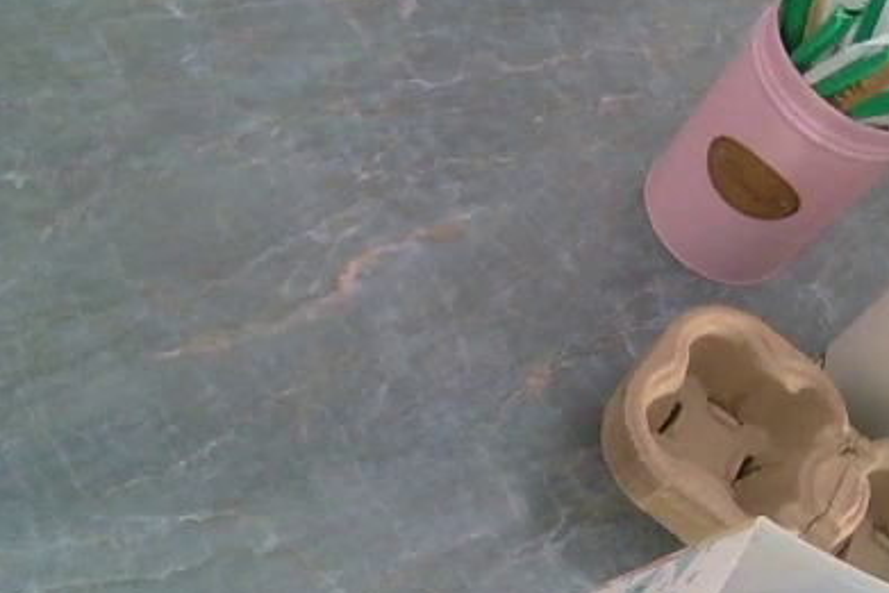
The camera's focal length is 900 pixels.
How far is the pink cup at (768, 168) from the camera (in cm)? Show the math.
Physical span ~ 9.5 cm
Edge pixels: (697, 110), (831, 219)
Span in the image = sqrt((831 - 697)**2 + (219 - 110)**2) = 173 px
Distance = focal length * physical span / span in the image = 900 * 9.5 / 173 = 49.4 cm
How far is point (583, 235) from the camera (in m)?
0.53
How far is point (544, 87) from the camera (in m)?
0.57
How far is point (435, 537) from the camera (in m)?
0.42
